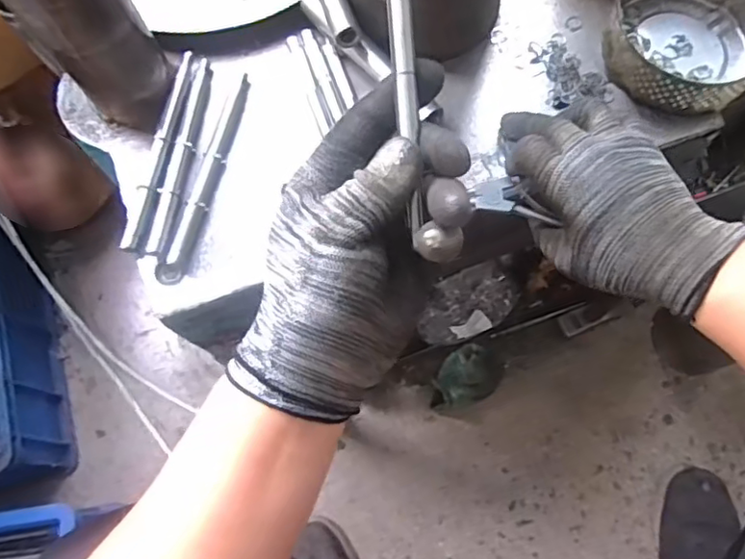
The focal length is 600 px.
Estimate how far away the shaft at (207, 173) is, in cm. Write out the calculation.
Endpoints: (249, 84), (164, 284)
Actual size ≈ 16.1 cm
Apparent size = √((249 - 164)² + (284 - 84)²) = 217 px
Distance from the camera = focal length × actual size / apparent size = 600 × 16.1 / 217 = 44.5 cm
